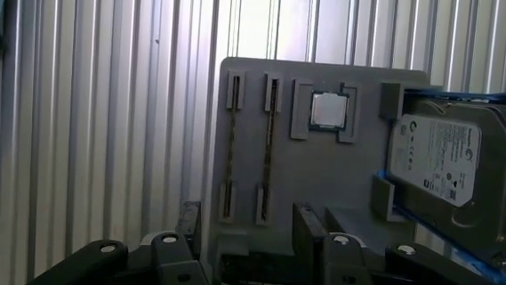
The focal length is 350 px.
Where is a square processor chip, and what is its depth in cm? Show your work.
Location: (328, 110)
Opposite edges: (326, 129), (330, 92)
Size in the image = √((330 − 326)² + (129 − 92)²) = 37 px
Physical size ≈ 3.5 cm
Distance from the camera = focal length × physical size / size in the image = 350 × 3.5 / 37 = 33.1 cm
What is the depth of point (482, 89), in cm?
34.9
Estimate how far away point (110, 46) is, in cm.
35.5
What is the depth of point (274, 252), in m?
0.356
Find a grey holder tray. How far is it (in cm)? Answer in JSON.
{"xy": [319, 180], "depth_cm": 35.1}
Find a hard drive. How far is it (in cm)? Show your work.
Location: (439, 157)
Opposite edges: (446, 97), (446, 237)
Size in the image = 237 − 97 = 140 px
Physical size ≈ 10.2 cm
Distance from the camera = focal length × physical size / size in the image = 350 × 10.2 / 140 = 25.5 cm
